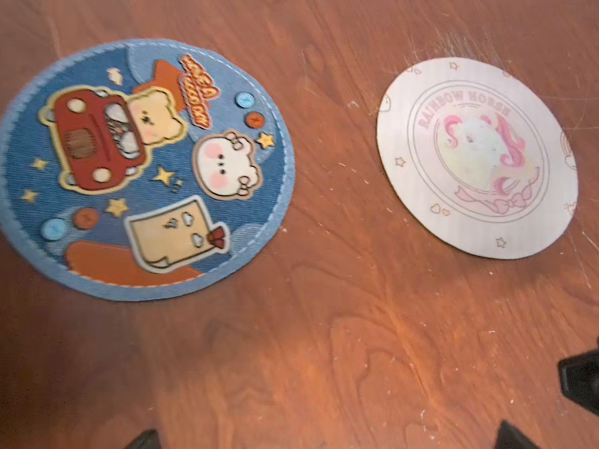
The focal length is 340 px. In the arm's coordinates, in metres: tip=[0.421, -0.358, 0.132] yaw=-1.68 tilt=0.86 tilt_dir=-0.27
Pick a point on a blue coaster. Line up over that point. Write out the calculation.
Blue coaster: pixel (142, 178)
Going straight down, the gripper lands at: (296, 410)
Error right in the picture: about -0.107 m
Error up in the picture: about 0.131 m
Picture right, in the arm's axes = (cos(yaw), sin(yaw)) = (cos(-1.68), sin(-1.68)) = (-0.109, -0.994)
Picture up, in the arm's axes = (-sin(yaw), cos(yaw)) = (0.994, -0.109)
Move = error right * picture right + error up * picture up = -0.107 * (-0.109, -0.994) + 0.131 * (0.994, -0.109) = (0.142, 0.092) m
Goal = tip + move = (0.421, -0.358) + (0.142, 0.092) = (0.563, -0.266) m
Length of the move = sqrt(0.142^2 + 0.092^2) = 0.169 m
Lined up before moving (within 0.02 m)? 0.169 >= 0.02, so no
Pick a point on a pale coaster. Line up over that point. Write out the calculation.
Pale coaster: pixel (474, 146)
Going straight down, the gripper lands at: (296, 410)
Error right in the picture: about 0.139 m
Error up in the picture: about 0.185 m
Picture right, in the arm's axes = (cos(yaw), sin(yaw)) = (cos(-1.68), sin(-1.68)) = (-0.109, -0.994)
Picture up, in the arm's axes = (-sin(yaw), cos(yaw)) = (0.994, -0.109)
Move = error right * picture right + error up * picture up = 0.139 * (-0.109, -0.994) + 0.185 * (0.994, -0.109) = (0.169, -0.158) m
Goal = tip + move = (0.421, -0.358) + (0.169, -0.158) = (0.590, -0.516) m
Length of the move = sqrt(0.169^2 + (-0.158)^2) = 0.231 m
Lined up before moving (within 0.02 m)? 0.231 >= 0.02, so no
